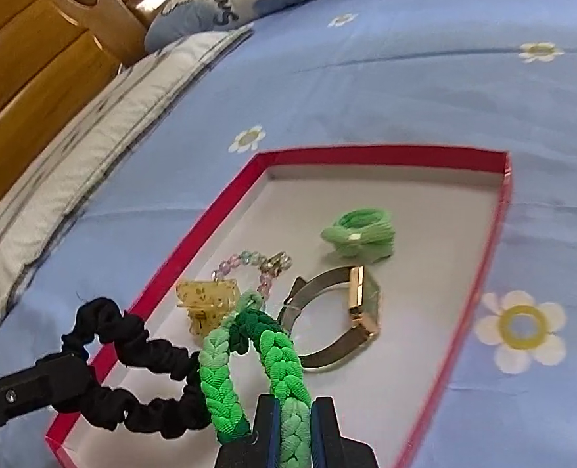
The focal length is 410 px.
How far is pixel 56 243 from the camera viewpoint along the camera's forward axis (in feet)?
1.727

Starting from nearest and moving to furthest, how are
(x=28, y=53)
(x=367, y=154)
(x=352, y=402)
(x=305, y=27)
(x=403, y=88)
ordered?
1. (x=352, y=402)
2. (x=367, y=154)
3. (x=403, y=88)
4. (x=305, y=27)
5. (x=28, y=53)

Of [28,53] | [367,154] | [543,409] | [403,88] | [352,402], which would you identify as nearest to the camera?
[543,409]

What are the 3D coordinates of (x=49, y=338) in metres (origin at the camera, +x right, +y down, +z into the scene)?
(-0.245, 0.097, 0.351)

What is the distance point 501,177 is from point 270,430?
0.689ft

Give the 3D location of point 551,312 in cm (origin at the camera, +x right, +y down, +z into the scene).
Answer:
(12.8, 3.3, 16.4)

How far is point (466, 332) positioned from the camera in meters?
0.177

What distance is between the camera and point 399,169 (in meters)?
0.277

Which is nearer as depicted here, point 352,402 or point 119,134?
point 352,402

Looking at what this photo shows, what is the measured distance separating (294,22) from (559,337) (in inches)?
27.98

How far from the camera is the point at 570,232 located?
18.7cm

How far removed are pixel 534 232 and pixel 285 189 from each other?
19.9cm

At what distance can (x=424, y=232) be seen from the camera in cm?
23.6

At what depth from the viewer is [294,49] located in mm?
577

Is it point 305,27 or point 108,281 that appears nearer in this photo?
point 108,281

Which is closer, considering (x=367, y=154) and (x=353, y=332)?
(x=353, y=332)

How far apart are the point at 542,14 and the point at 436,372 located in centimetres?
44.8

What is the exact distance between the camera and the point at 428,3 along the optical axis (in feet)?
1.644

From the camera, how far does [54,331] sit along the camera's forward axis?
356mm

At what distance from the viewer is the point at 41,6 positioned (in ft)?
2.650

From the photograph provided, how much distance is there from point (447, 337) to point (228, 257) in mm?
177

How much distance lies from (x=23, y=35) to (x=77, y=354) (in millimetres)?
1033

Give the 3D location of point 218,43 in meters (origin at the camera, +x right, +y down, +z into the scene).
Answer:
(-0.137, -0.387, 0.742)
